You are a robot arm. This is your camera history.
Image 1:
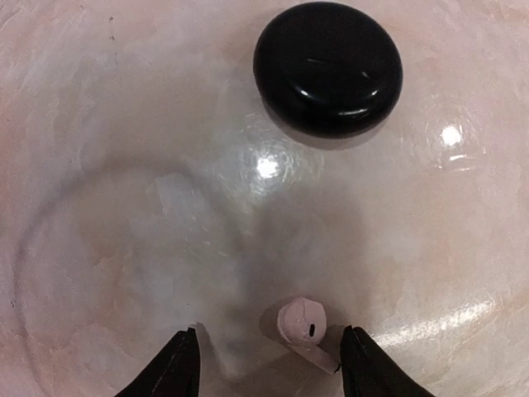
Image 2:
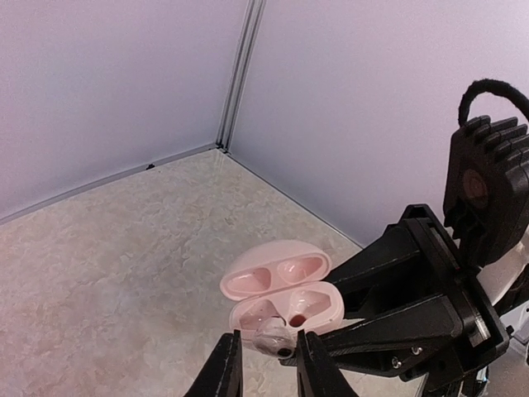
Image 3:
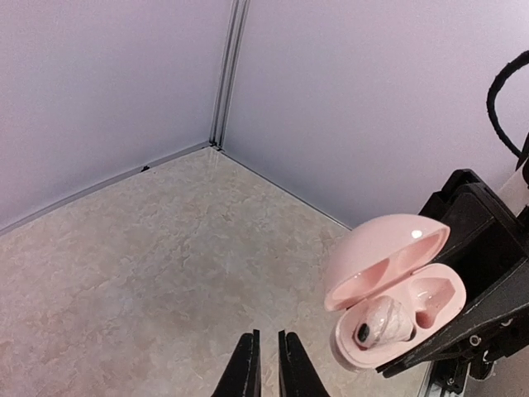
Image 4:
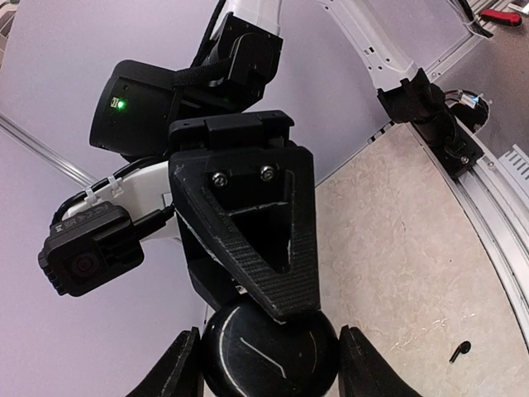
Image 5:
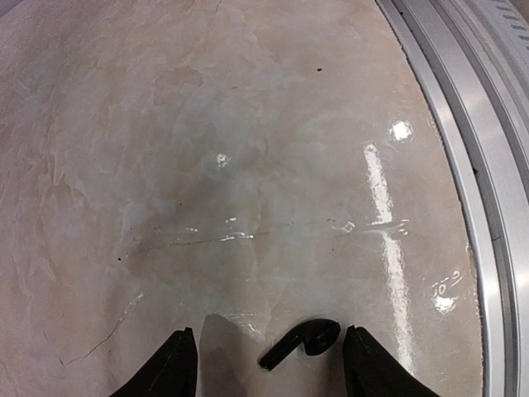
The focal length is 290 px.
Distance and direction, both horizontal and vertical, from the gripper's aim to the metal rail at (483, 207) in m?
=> It needs 0.096m to the right and 0.038m up.
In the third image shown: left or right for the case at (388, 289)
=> Right.
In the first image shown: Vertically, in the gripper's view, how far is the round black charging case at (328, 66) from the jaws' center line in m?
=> 0.087m up relative to the gripper axis.
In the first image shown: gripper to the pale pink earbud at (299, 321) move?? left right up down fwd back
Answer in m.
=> 0.010m to the right, 0.011m up and 0.001m forward from the fingertips.
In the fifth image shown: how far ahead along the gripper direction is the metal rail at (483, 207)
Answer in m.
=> Close to 0.029m.
